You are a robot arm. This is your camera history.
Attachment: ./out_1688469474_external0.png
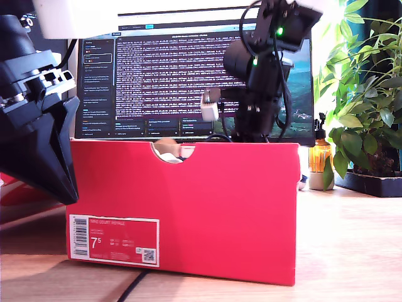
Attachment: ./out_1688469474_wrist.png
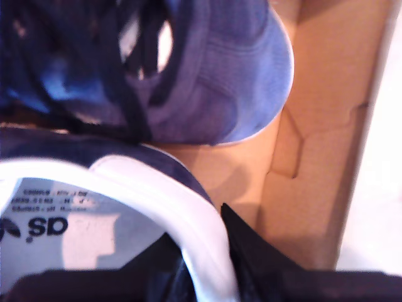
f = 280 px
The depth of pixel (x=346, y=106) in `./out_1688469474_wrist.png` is 148 millimetres.
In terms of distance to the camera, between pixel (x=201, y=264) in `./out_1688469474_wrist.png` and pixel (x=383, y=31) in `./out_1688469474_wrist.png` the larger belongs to pixel (x=383, y=31) in `./out_1688469474_wrist.png`.
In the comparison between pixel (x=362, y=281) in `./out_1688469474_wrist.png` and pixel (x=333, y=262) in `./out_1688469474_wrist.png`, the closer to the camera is pixel (x=362, y=281) in `./out_1688469474_wrist.png`.
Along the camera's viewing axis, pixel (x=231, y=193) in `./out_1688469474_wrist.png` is 195 millimetres out.
